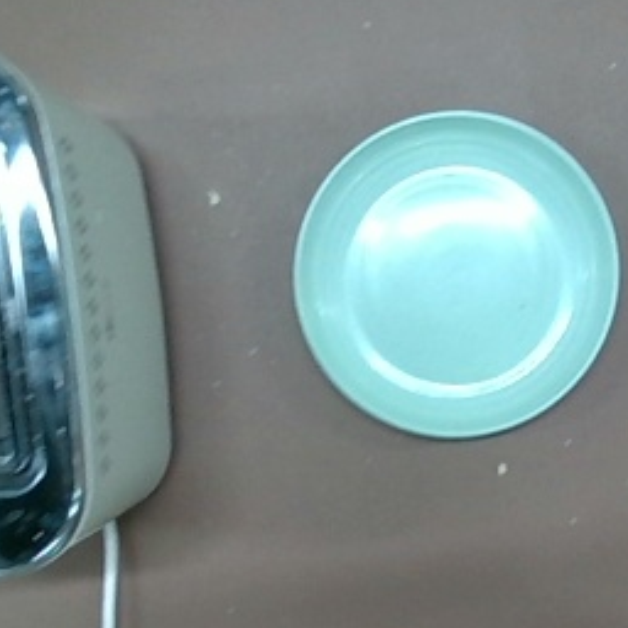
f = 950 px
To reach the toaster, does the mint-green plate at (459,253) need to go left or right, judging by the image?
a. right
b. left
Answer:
b.
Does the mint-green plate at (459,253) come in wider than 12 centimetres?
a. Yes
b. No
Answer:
a.
